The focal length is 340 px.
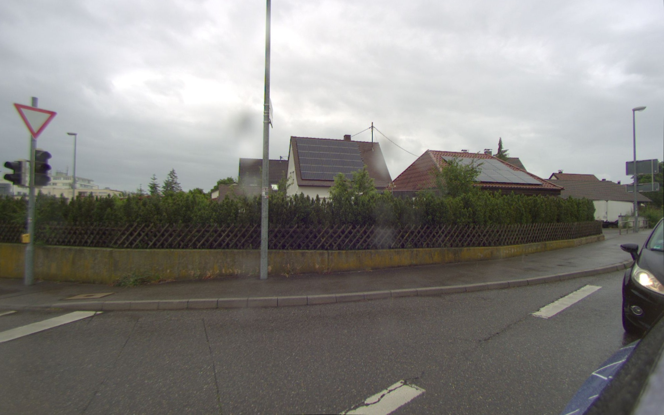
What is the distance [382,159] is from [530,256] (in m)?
25.6

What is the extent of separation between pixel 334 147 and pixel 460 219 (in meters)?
25.5

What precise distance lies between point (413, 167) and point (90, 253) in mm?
19099

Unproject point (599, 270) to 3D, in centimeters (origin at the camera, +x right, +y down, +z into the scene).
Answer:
(629, 149, 795)

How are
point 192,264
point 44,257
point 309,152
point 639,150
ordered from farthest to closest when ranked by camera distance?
point 309,152 > point 639,150 > point 44,257 > point 192,264

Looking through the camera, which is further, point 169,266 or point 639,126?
point 639,126

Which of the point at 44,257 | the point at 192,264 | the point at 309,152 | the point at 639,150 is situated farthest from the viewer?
the point at 309,152

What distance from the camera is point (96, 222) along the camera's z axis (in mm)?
8184

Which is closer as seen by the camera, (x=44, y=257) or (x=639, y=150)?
(x=44, y=257)

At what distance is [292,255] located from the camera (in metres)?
7.87

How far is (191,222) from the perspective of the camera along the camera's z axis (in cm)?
824

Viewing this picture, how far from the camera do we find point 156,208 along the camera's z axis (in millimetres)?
8232

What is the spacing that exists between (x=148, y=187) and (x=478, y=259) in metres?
38.4

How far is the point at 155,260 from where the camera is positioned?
7.86 metres

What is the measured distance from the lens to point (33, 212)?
338 inches

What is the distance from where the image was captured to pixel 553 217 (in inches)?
477

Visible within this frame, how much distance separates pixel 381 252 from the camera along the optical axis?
8276mm

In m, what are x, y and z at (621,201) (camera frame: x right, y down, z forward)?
(26.18, -0.18, 30.52)

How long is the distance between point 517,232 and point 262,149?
7639 millimetres

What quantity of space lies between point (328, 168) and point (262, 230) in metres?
24.8

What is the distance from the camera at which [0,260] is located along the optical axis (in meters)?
9.10

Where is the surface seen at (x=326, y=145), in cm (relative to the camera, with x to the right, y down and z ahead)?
(-12, -547, 3375)
